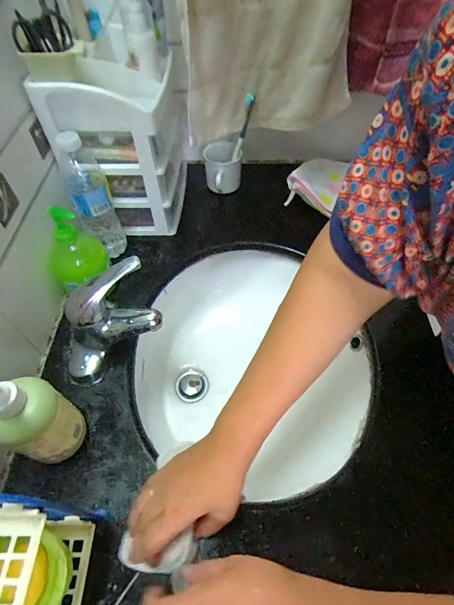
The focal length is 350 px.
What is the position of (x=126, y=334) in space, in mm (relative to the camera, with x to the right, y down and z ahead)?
(-143, 45, 496)

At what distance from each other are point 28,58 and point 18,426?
18.25 inches

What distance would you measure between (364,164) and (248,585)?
1.210 ft

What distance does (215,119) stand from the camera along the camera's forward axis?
0.605 metres

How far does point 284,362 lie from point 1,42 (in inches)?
20.39

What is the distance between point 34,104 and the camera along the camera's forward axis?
0.522 metres

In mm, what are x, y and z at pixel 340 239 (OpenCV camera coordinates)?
(108, -59, 332)

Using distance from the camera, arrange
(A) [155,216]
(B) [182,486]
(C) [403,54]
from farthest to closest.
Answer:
1. (A) [155,216]
2. (C) [403,54]
3. (B) [182,486]

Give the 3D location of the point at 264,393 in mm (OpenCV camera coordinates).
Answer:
(39, 95, 368)

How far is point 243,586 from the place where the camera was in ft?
0.998

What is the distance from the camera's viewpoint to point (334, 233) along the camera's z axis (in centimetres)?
33.4

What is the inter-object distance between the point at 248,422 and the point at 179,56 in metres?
0.584

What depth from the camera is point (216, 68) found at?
1.754ft

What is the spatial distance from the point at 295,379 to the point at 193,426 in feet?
1.094

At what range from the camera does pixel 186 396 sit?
65.6 cm

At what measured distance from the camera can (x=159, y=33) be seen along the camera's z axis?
55.9 centimetres

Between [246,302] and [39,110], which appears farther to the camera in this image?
[246,302]

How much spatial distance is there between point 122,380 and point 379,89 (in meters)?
0.566

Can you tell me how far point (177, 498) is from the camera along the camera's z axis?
0.348 metres

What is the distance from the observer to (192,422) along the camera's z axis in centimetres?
63.8

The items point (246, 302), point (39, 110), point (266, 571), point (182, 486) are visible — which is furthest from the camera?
point (246, 302)

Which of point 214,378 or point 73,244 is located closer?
point 73,244

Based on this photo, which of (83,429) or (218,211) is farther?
(218,211)
